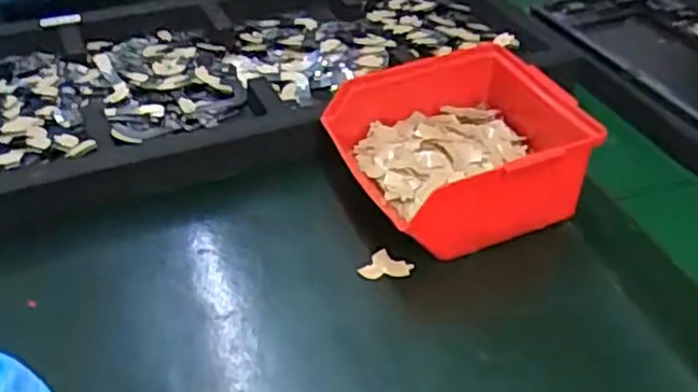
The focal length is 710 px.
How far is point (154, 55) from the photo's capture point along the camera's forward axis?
1.843 feet

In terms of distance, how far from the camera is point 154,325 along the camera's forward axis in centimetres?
37.8

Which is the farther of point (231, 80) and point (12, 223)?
point (231, 80)

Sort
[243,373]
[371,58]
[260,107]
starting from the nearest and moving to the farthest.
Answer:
[243,373] → [260,107] → [371,58]

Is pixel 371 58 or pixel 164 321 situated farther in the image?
pixel 371 58

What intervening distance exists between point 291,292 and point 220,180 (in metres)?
0.095

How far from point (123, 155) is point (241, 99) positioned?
4.53 inches

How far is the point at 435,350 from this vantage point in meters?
0.370

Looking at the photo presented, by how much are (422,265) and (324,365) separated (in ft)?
0.307

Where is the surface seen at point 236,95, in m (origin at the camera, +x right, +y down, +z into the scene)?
(-0.085, -0.076, 0.533)

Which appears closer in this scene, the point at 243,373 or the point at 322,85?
the point at 243,373

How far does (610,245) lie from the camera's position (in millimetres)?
431

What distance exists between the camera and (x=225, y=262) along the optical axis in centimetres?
41.4

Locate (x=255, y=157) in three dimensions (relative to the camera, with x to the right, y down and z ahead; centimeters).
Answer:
(-6.0, -2.4, 45.2)

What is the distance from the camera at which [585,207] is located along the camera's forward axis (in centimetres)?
45.2

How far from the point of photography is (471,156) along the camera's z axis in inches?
18.20

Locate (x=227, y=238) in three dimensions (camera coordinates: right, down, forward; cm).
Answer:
(-7.3, 2.6, 42.5)

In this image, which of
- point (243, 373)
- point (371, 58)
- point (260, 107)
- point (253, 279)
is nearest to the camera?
point (243, 373)

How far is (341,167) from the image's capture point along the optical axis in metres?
0.447

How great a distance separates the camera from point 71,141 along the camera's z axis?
1.531ft

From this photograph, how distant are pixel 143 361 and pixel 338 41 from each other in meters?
0.329

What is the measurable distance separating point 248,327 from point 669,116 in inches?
13.54

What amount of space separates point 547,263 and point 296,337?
6.20 inches
